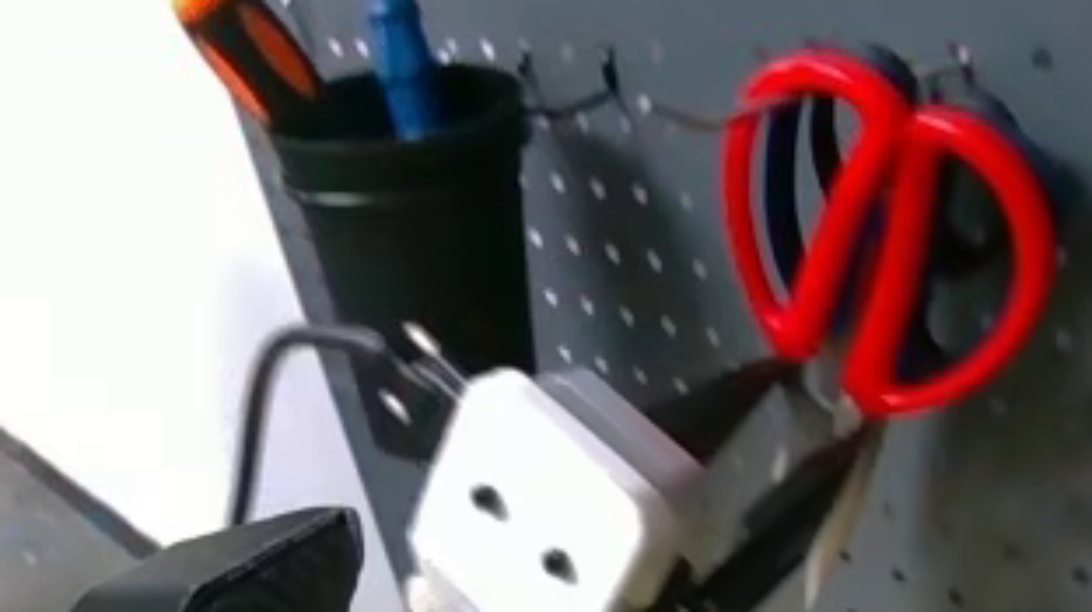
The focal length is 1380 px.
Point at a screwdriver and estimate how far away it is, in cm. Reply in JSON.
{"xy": [267, 68], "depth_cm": 40.4}
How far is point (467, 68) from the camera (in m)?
0.460
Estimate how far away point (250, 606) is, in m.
0.081
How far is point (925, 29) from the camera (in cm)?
35.6
